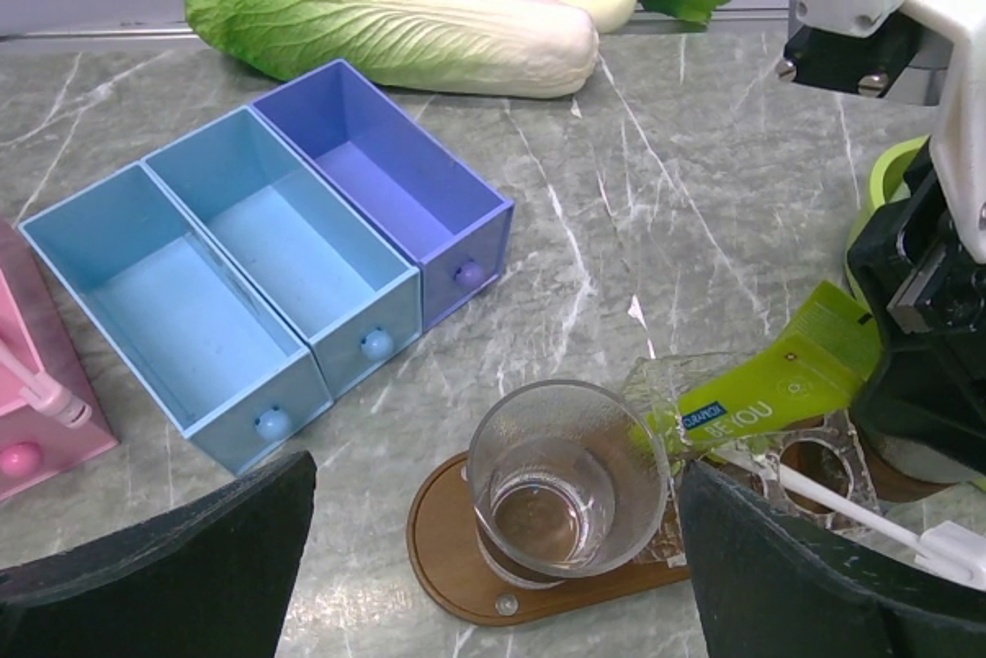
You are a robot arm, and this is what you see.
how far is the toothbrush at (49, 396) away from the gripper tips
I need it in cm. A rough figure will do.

I'd put it at 27 cm.

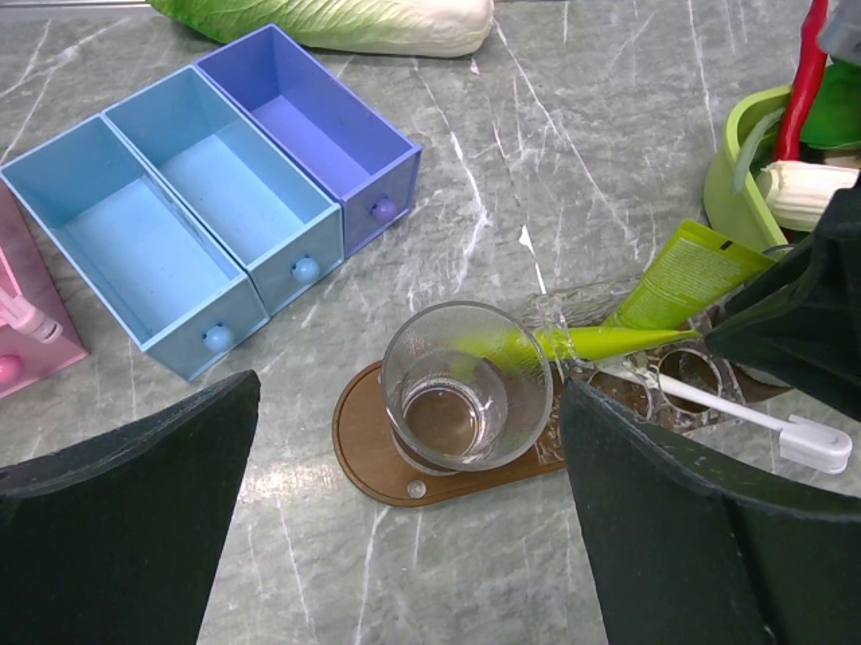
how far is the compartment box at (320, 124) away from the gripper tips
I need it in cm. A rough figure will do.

I'd put it at 37 cm.

